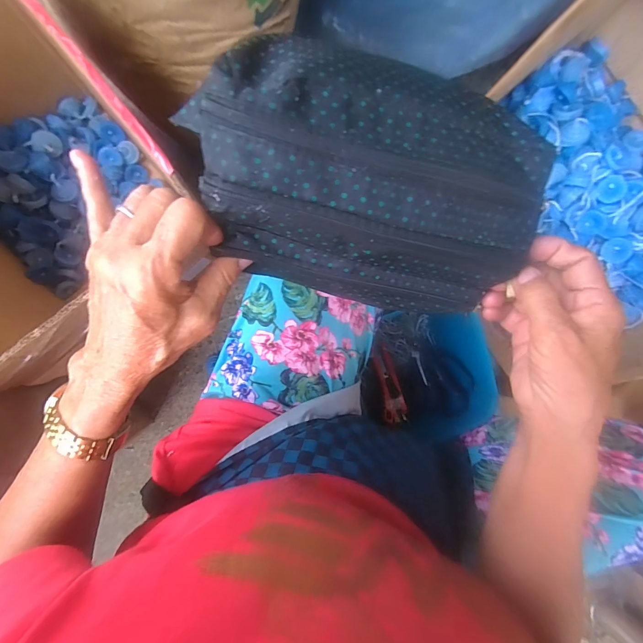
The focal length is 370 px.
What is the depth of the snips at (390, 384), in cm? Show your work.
Edge pixels: (380, 344), (396, 425)
Real span ≈ 12.5 cm
Span in the image = √((396 - 380)² + (425 - 344)²) = 83 px
Distance = focal length · real span / span in the image = 370 · 12.5 / 83 = 55.7 cm
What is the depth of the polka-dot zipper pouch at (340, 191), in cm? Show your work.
Edge pixels: (173, 116), (541, 215)
Real span ≈ 24.6 cm
Span in the image = √((541 - 173)² + (215 - 116)²) = 381 px
Distance = focal length · real span / span in the image = 370 · 24.6 / 381 = 23.9 cm
